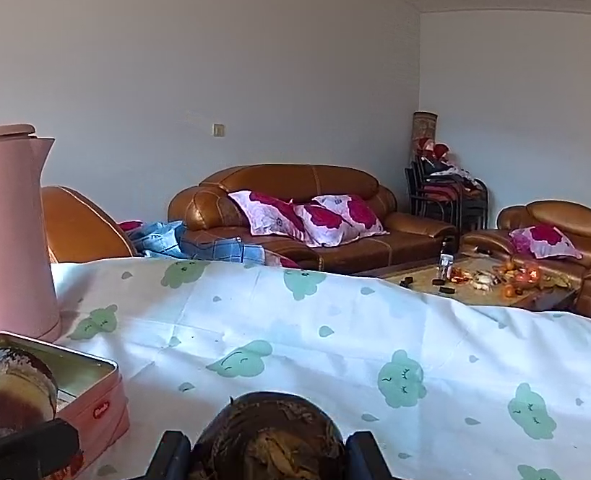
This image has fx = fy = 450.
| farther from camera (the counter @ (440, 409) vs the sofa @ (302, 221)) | the sofa |
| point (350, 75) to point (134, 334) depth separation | 11 ft |
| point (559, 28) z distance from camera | 11 ft |
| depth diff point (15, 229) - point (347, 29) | -11 ft |
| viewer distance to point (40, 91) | 7 ft |
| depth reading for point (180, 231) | 5 ft |
